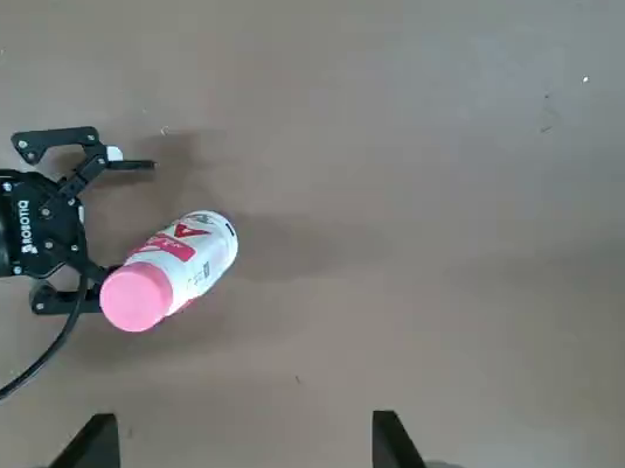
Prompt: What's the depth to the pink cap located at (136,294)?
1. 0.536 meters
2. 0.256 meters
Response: 2

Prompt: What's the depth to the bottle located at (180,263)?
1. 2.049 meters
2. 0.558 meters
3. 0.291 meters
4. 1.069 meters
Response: 3

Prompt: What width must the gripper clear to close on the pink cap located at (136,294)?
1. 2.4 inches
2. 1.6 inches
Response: 2

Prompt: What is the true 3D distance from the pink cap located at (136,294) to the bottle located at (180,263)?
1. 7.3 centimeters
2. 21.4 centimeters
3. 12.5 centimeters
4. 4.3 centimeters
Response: 4

